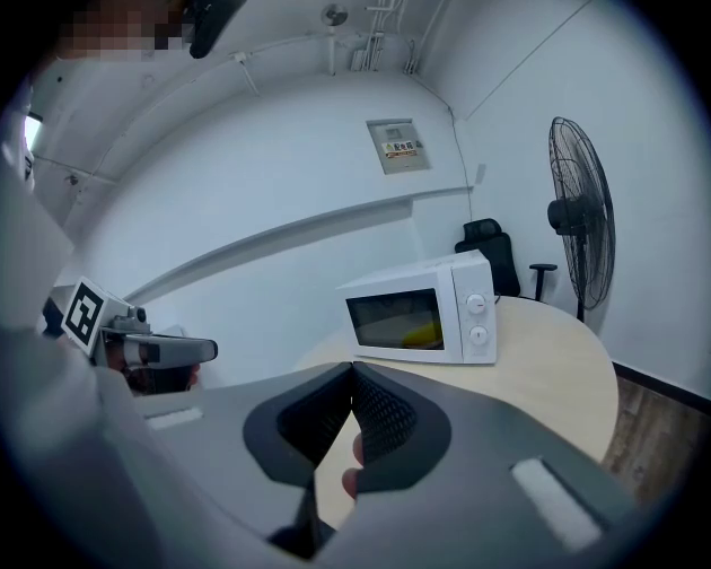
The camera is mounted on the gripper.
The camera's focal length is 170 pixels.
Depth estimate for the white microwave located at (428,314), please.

39.4 centimeters from the camera.

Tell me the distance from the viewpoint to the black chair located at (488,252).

118.6 centimeters, roughly.

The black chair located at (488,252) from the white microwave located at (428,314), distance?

Roughly 125.4 centimeters in a straight line.

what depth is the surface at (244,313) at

Looks like 136.2 centimeters.

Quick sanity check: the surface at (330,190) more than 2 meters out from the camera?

nope

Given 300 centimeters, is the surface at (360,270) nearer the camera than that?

yep

